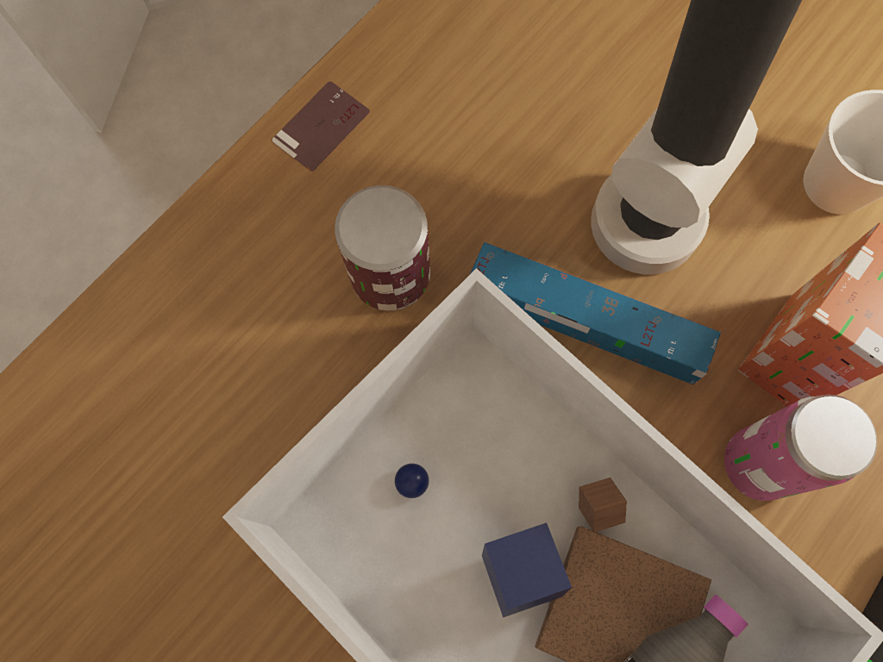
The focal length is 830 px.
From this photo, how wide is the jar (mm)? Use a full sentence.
To fit around the jar, the fingers should spread 62 mm.
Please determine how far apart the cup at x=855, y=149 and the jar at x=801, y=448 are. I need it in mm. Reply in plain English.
Straight-line distance, the cup at x=855, y=149 to the jar at x=801, y=448: 356 mm.
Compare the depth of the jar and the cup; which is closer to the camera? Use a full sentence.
In the depth comparison of the jar and the cup, the closer one is the jar.
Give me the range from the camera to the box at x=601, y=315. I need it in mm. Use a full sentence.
The distance between the lens and the box at x=601, y=315 is 704 mm.
